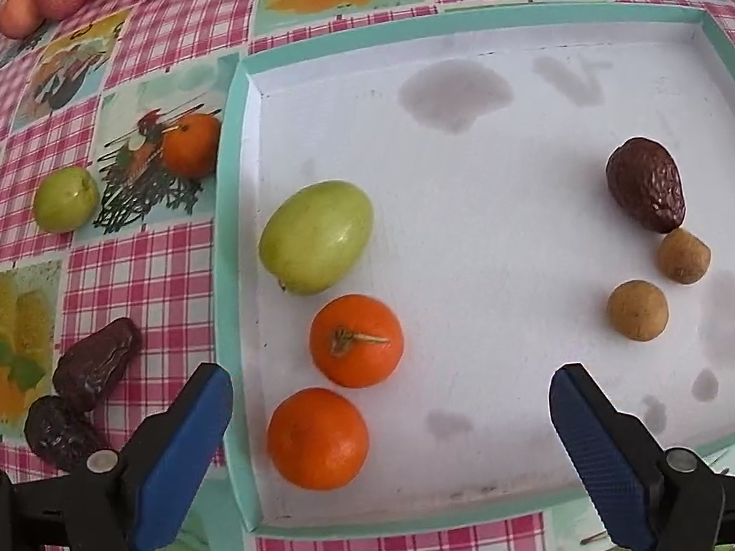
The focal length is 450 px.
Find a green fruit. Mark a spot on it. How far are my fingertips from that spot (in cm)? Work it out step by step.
Where the fingertips would meet: at (391, 371), depth ≈ 12.9 cm
Green fruit: at (318, 232), depth ≈ 16.4 cm
Ahead = object depth - fingertip depth = 16.4 - 12.9 = 3.5 cm
Right of the fingertips ≈ -2.7 cm
Down from the fingertips ≈ -4.2 cm
Total distance = sqrt(ahead^2 + right^2 + down^2) = sqrt(3.5^2 + (-2.7)^2 + (-4.2)^2) = 6.1 cm
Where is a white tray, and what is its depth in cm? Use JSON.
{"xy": [501, 245], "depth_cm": 19.0}
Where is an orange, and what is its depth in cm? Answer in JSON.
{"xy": [318, 436], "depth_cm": 14.1}
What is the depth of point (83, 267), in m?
0.217
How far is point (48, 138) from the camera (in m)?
0.263
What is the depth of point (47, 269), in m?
0.220
